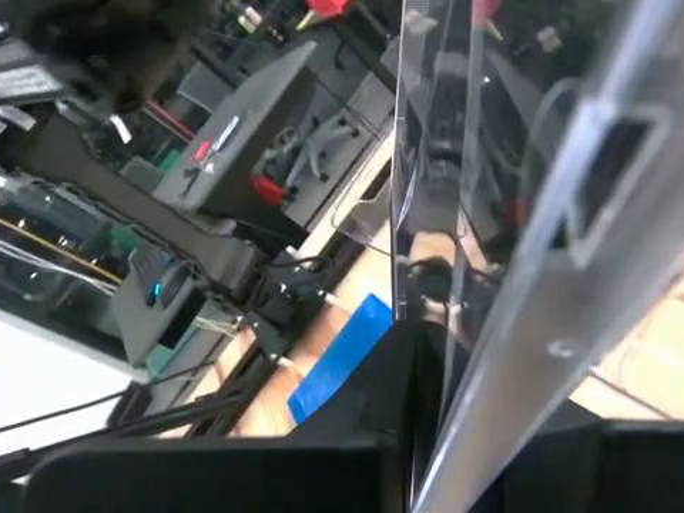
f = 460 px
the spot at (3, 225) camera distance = 316.2 centimetres
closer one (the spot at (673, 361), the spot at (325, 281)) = the spot at (673, 361)
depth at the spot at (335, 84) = 365.6 centimetres
